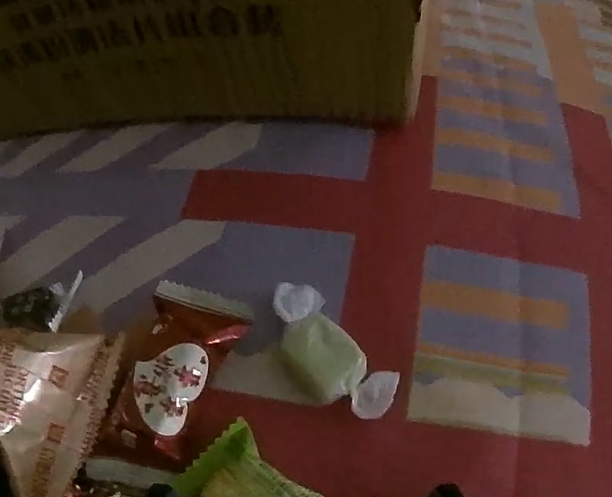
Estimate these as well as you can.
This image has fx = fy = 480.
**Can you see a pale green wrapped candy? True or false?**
true

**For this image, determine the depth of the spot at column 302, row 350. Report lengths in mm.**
roughly 139 mm

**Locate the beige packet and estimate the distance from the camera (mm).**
column 25, row 388, 112 mm

